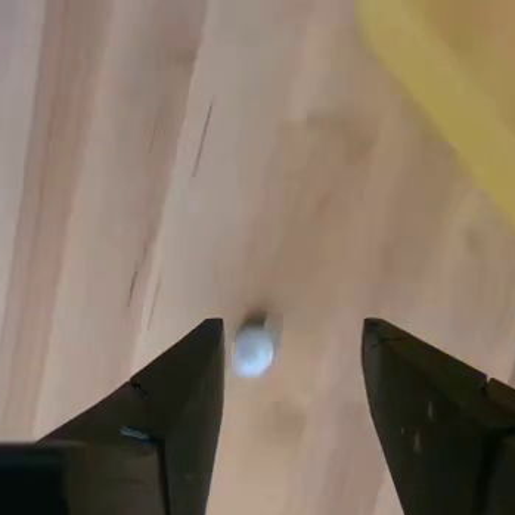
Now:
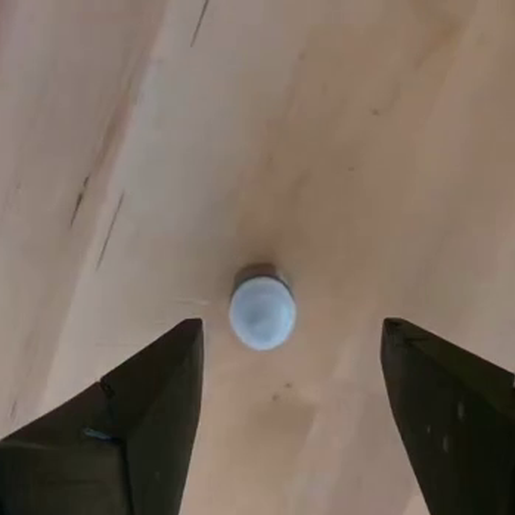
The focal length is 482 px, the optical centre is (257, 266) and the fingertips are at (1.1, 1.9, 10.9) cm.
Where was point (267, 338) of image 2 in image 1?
[255, 370]
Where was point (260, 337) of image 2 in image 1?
[251, 370]
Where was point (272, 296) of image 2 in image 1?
[258, 340]
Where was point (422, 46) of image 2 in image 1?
[352, 150]
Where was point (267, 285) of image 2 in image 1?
[255, 333]
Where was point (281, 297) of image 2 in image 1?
[262, 341]
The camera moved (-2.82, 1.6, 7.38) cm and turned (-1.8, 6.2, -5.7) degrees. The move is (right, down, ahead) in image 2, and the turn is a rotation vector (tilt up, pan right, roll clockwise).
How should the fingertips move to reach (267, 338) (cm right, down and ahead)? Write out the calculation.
Same point in image 1: (255, 370)
Lens distortion: small
With the camera's turn undone = (255, 370) rotated by (1.8, -6.2, 5.7) degrees = (193, 352)
Shift in x = 193 - 267 = -74 px
Pixels from centre = 193 - 257 = -64 px
Depth = (focal length · move right - pixels from centre · move ahead) / shift = (482 · (-2.82) - (-64) · 7.38) / (-74) = (-1359.24 - (-472.32)) / (-74) = -886.92 / (-74) = 12.0 cm
Right of the camera = (x - centre x) · depth / focal length = (267 - 257) · 12.0 / 482 = 0.2 cm
Down from the camera = (y - centre y) · depth / focal length = (338 - 266) · 12.0 / 482 = 1.8 cm
Offset = (right, down, depth) - fingertips = (0.2, 1.8, 12.0) - (1.1, 1.9, 10.9) = (-0.9, -0.1, 1.1) cm
If I closed now, would that point be between the fingertips? maybe
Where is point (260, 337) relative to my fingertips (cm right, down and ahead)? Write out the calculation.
Same point in image 1: (251, 370)
Lens distortion: small
With the camera's turn undone = (251, 370) rotated by (1.8, -6.2, 5.7) degrees = (189, 351)
Shift in x = 189 - 260 = -71 px
Pixels from centre = 189 - 257 = -68 px
Depth = (focal length · move right - pixels from centre · move ahead) / shift = (482 · (-2.82) - (-68) · 7.38) / (-71) = (-1359.24 - (-501.84)) / (-71) = -857.4 / (-71) = 12.1 cm
Right of the camera = (x - centre x) · depth / focal length = (260 - 257) · 12.1 / 482 = 0.1 cm
Down from the camera = (y - centre y) · depth / focal length = (337 - 266) · 12.1 / 482 = 1.8 cm
Offset = (right, down, depth) - fingertips = (0.1, 1.8, 12.1) - (1.1, 1.9, 10.9) = (-1.0, -0.1, 1.2) cm
If I closed now, would that point be between the fingertips? maybe
